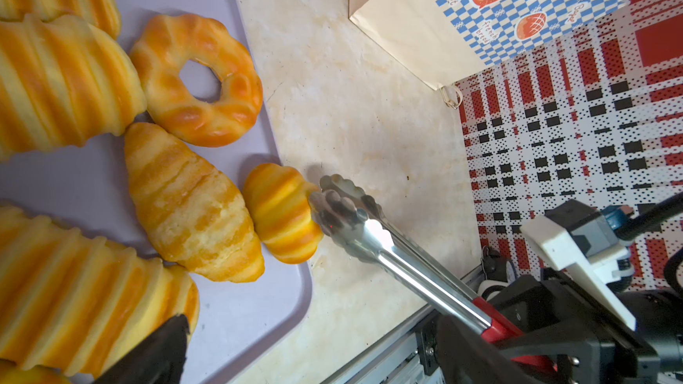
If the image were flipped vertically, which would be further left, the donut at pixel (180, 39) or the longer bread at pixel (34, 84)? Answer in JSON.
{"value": "the longer bread"}

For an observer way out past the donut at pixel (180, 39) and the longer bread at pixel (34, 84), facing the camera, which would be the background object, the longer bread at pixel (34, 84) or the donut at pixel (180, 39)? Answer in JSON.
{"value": "the longer bread"}

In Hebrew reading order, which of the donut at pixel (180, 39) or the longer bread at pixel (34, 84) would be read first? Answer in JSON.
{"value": "the donut"}

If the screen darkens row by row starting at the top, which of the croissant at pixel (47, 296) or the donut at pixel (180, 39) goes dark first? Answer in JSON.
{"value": "the donut"}

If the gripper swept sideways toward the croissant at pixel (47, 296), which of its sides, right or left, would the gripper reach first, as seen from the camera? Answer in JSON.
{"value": "right"}

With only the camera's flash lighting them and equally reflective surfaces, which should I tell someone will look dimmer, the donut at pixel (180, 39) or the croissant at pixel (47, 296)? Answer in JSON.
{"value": "the donut"}

